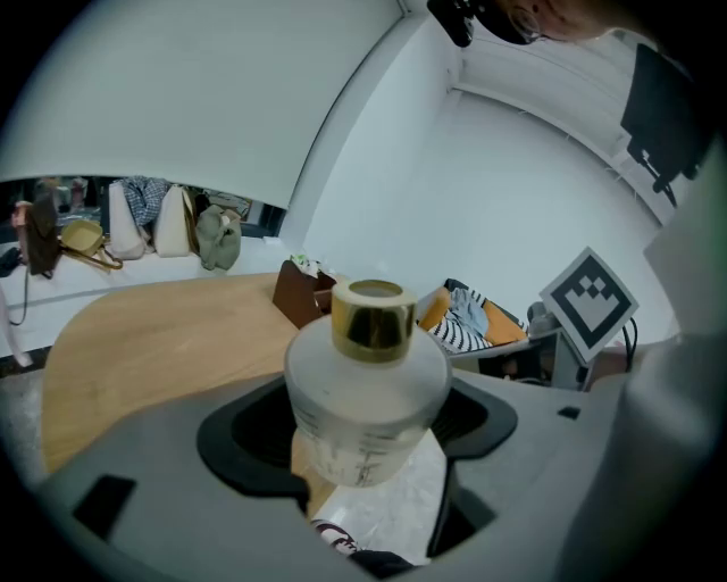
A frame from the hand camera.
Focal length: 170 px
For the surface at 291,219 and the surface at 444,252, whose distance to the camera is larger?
The surface at 444,252

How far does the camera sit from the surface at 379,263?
1796 millimeters

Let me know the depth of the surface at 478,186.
1290 millimeters

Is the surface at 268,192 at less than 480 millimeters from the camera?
No

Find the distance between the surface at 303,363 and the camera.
82 millimeters

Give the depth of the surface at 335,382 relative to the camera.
74 millimeters

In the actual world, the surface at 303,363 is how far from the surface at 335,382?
20 millimeters

